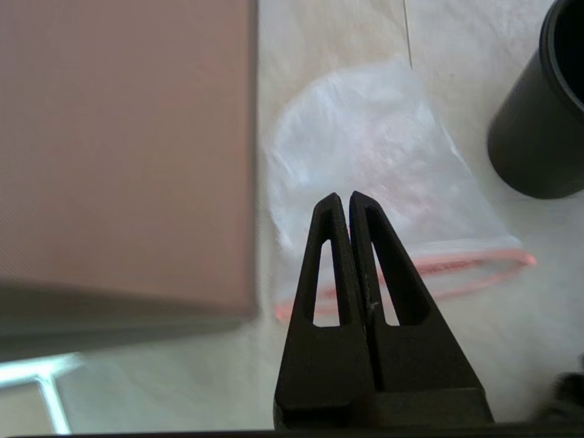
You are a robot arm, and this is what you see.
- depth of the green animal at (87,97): not visible
- the new bag at (374,159) range from camera: 70 cm
